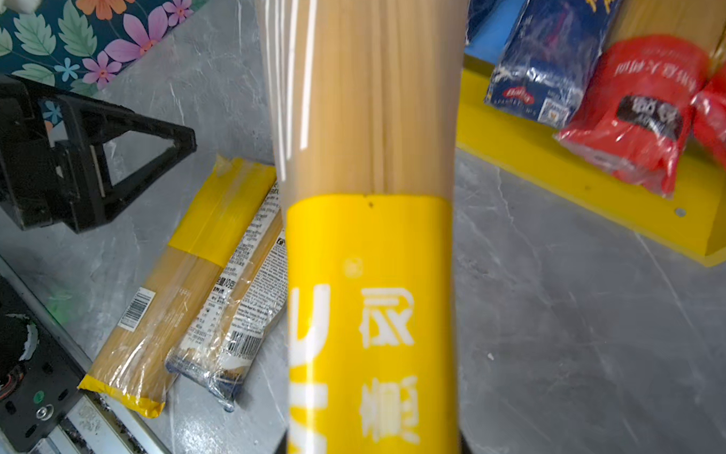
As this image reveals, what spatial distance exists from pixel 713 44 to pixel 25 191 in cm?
44.8

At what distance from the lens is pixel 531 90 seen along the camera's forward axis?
0.252 metres

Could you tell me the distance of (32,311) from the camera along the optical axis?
0.417 meters

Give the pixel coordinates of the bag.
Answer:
[371, 231]

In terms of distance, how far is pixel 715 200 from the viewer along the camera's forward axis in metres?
0.368

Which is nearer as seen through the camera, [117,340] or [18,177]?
[18,177]

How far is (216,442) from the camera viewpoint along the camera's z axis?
34.3 cm

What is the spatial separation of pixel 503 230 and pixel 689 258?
18.0 centimetres

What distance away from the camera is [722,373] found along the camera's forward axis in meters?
0.317

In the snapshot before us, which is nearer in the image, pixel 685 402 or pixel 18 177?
pixel 18 177

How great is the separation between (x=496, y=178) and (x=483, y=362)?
0.196 meters

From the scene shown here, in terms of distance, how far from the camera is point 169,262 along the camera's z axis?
1.286ft

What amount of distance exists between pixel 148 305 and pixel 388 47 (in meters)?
0.394

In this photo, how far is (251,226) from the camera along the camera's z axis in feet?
1.315

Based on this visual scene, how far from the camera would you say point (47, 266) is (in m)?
0.441

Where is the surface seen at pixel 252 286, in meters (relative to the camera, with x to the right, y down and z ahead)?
(-0.108, 0.055, 0.362)

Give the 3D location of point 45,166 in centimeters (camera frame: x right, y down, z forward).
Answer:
(-17.0, -3.1, 19.4)
